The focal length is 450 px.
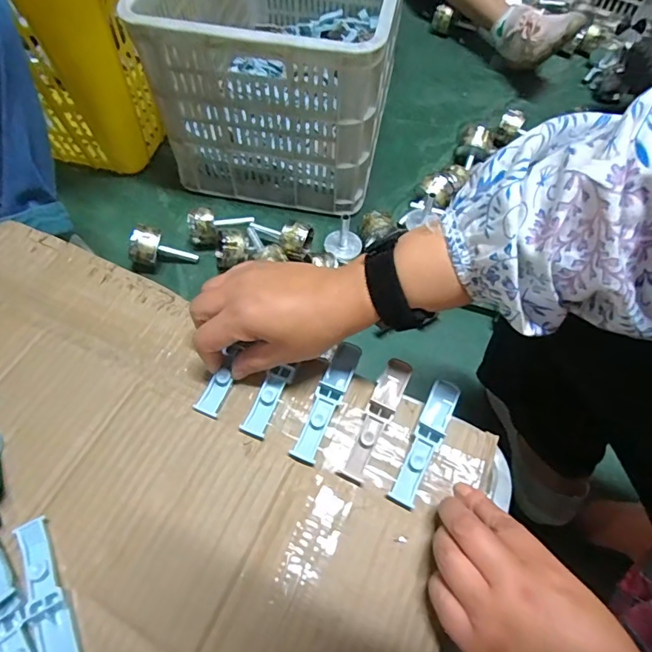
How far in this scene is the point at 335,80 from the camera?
0.613 metres

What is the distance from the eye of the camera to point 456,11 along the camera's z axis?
1095 millimetres

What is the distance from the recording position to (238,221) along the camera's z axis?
2.510ft

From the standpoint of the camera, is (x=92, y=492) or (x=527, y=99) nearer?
(x=92, y=492)

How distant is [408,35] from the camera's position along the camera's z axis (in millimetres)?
1139

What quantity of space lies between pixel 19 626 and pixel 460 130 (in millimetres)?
1020

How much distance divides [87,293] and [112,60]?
479 millimetres

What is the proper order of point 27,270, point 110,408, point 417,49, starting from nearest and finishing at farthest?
point 110,408, point 27,270, point 417,49

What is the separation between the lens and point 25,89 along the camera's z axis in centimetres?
49.6

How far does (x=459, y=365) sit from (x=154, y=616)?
519mm

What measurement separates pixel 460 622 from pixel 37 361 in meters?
0.350

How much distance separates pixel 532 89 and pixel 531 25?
0.141 meters

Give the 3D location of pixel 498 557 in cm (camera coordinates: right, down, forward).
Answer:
(10.0, 13.4, 26.1)

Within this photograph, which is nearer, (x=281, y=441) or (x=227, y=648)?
(x=227, y=648)

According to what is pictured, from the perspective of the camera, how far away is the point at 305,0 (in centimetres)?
100.3

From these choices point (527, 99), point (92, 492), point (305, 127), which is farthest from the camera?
point (527, 99)

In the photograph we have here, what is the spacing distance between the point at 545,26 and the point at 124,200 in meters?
0.901

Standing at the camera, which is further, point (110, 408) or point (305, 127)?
point (305, 127)

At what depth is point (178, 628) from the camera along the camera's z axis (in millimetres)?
279

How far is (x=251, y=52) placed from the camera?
23.16 inches

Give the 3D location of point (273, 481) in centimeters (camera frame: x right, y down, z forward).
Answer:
(-3.8, 11.2, 32.2)

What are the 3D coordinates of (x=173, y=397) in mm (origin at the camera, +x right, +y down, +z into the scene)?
(-119, 56, 350)

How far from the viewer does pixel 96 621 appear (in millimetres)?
278
